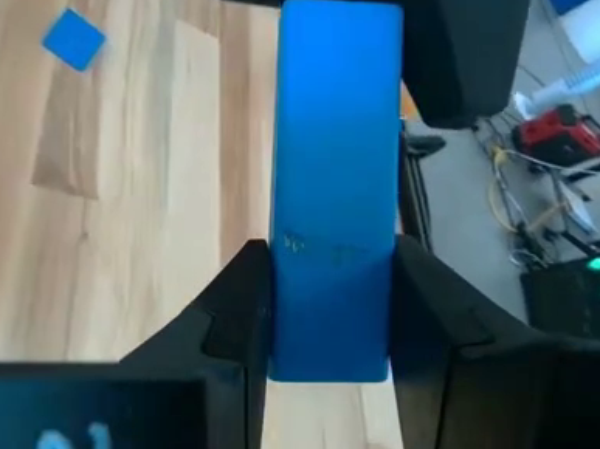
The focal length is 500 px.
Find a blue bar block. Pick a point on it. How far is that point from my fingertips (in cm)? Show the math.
Where the fingertips would meet: pixel (312, 265), depth ≈ 10.9 cm
Blue bar block: pixel (334, 219), depth ≈ 9.8 cm
Ahead = object depth - fingertip depth = 9.8 - 10.9 = -1.1 cm
Right of the fingertips ≈ 0.3 cm
Down from the fingertips ≈ -1.1 cm
Straight-line distance = sqrt(ahead^2 + right^2 + down^2) = sqrt((-1.1)^2 + 0.3^2 + (-1.1)^2) = 1.6 cm
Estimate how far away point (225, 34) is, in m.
0.46
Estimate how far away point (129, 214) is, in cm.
32.0
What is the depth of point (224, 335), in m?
0.07
